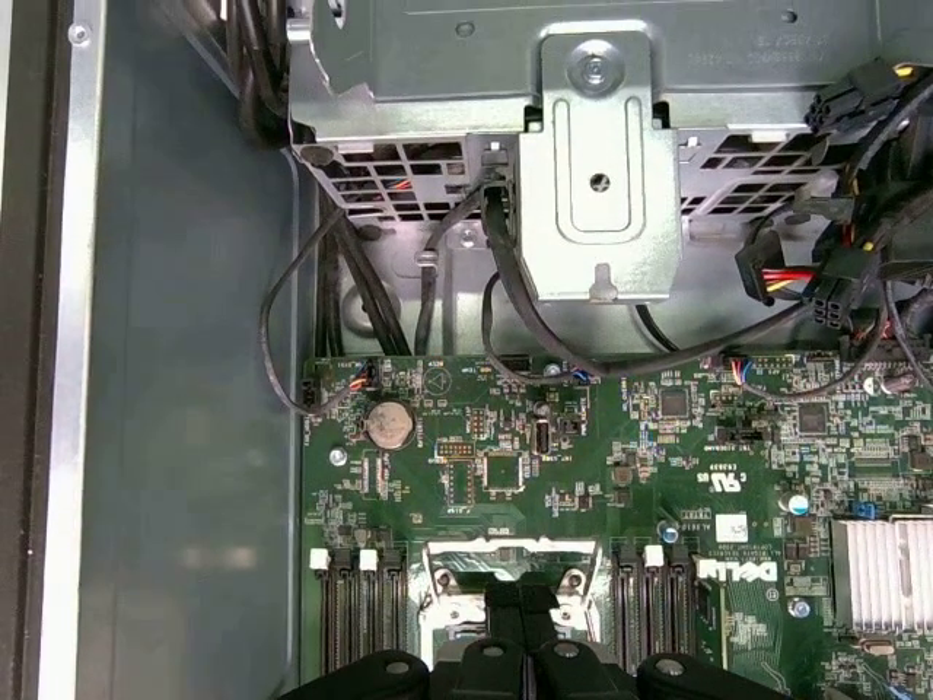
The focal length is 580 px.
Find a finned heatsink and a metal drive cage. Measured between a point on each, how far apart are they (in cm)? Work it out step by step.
Finned heatsink: at (881, 568), depth ≈ 23.0 cm
Metal drive cage: at (598, 161), depth ≈ 17.5 cm
Offset across the image ≈ 19.3 cm
Depth offset = 23.0 - 17.5 = 5.5 cm
Total distance = √(offset across the image² + depth offset²) = √(19.3² + 5.5²) = 20.1 cm
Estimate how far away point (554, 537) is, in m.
0.25
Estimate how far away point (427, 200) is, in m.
0.24
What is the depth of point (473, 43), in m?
0.18
